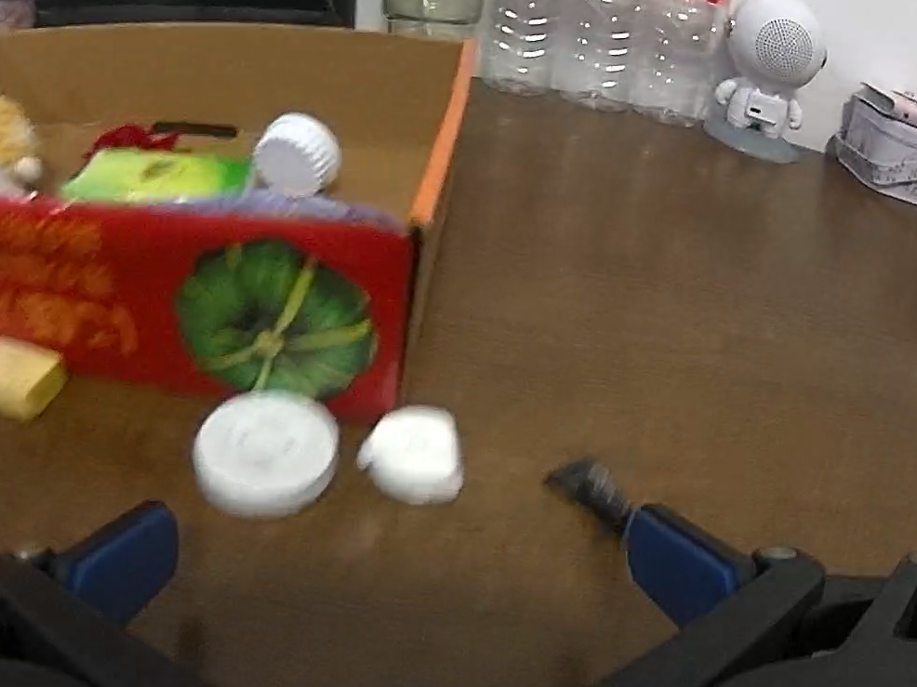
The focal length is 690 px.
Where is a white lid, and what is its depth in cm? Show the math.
Pixel: (297, 153)
Endpoints: (261, 135), (333, 183)
Size in pixels = sqrt((333 - 261)^2 + (183 - 135)^2) = 87 px
True size ≈ 4.2 cm
Depth = focal length * true size / size in pixels = 690 * 4.2 / 87 = 33.3 cm
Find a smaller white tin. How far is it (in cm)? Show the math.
Pixel: (411, 452)
Endpoints: (357, 455), (461, 455)
Size in pixels = 461 - 357 = 104 px
True size ≈ 3.0 cm
Depth = focal length * true size / size in pixels = 690 * 3.0 / 104 = 19.9 cm
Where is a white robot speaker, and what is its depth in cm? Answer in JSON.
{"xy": [770, 73], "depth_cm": 45.9}
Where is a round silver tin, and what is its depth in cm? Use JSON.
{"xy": [264, 452], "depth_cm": 19.2}
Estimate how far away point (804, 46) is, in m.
0.432
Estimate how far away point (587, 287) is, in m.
0.295
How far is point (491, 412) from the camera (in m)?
0.227
